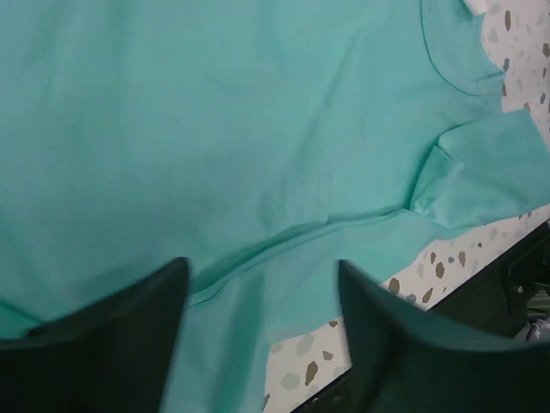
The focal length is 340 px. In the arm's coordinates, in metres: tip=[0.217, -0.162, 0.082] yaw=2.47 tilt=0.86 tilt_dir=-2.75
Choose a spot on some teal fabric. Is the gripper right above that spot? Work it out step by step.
Teal fabric: at (266, 141)
Going straight down, the gripper lands at: (207, 234)
Gap right in the picture ≈ 0.042 m
Gap up in the picture ≈ 0.060 m
Picture right, in the arm's axes = (cos(yaw), sin(yaw)) = (cos(2.47), sin(2.47)) = (-0.783, 0.622)
Picture up, in the arm's axes = (-sin(yaw), cos(yaw)) = (-0.622, -0.783)
Move = gap right × picture right + gap up × picture up = 0.042 × (-0.783, 0.622) + 0.060 × (-0.622, -0.783) = (-0.070, -0.021) m
New position = tip + move = (0.217, -0.162) + (-0.070, -0.021) = (0.147, -0.183) m
Distance to move = √((-0.070)² + (-0.021)²) = 0.073 m
Lined up (within 0.02 m)? 0.073 ≥ 0.02, so no
